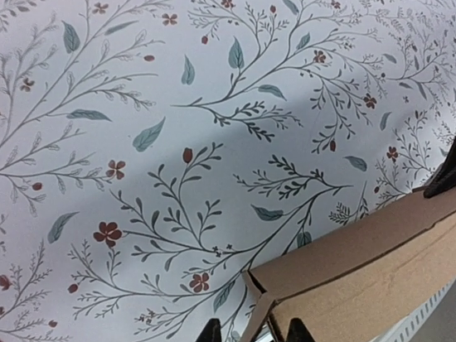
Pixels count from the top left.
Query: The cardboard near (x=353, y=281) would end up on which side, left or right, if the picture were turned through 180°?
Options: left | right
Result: left
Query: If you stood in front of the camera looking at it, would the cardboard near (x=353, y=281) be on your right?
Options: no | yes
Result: no
